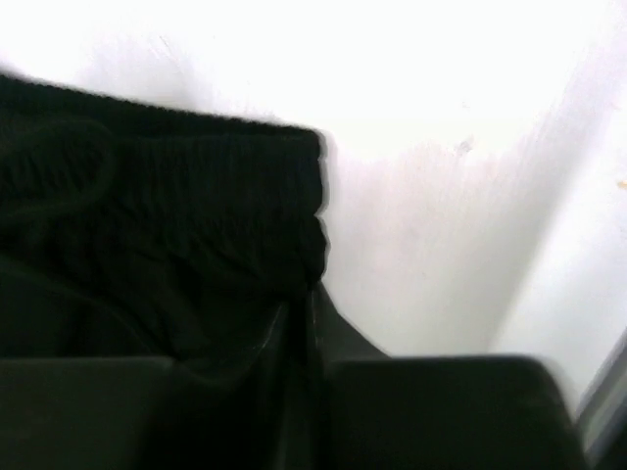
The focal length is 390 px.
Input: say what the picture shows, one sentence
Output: A dark garment with an elastic waistband and a drawstring lies on a white surface, with the dark gripper fingers at the bottom edge.
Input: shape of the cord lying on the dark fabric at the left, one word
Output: Loop
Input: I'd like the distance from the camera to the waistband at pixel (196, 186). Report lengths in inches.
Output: 5.2 inches.
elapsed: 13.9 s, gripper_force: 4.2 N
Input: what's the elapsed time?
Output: 13.9 s
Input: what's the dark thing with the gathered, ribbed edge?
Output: It looks like a dark garment with an elastic waistband, probably shorts or pants.
